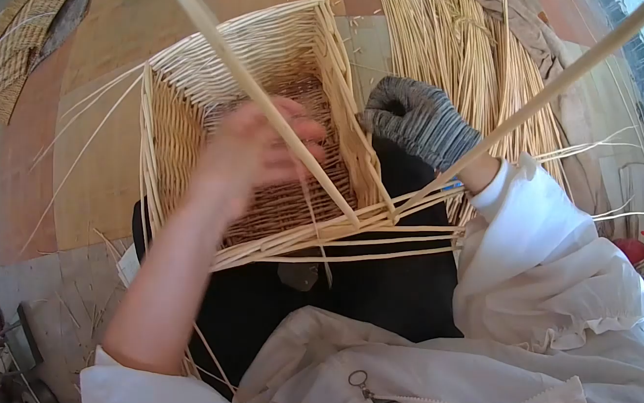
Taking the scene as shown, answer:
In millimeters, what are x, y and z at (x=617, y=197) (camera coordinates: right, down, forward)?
(1372, -28, 893)

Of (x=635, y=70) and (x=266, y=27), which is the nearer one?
(x=266, y=27)

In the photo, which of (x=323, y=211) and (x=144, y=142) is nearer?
(x=144, y=142)

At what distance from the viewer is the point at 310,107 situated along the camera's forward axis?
1.566 feet

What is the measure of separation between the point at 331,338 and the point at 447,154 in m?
0.284

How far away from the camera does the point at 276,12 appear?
31.1cm

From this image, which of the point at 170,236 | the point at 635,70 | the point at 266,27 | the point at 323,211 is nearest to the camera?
the point at 170,236

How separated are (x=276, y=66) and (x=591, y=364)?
518mm

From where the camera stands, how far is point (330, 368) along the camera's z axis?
0.963 feet

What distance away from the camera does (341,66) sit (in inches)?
11.54

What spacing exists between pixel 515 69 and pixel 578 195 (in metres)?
0.538

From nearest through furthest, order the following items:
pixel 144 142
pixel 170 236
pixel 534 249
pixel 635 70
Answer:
pixel 170 236, pixel 534 249, pixel 144 142, pixel 635 70

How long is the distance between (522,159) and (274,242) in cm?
25.1

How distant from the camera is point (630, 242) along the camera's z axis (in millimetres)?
749

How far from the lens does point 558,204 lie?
217mm

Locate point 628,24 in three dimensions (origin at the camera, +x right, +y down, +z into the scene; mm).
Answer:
(1955, -1261, 909)

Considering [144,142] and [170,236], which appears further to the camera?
[144,142]

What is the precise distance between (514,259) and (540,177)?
0.276 ft

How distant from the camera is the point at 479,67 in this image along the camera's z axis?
82.8 centimetres

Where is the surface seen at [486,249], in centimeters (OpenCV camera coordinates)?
(15.3, 4.6, 24.9)

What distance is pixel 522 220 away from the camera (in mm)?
227

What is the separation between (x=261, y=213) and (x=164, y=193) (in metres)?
0.173

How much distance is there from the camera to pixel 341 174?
0.442 metres
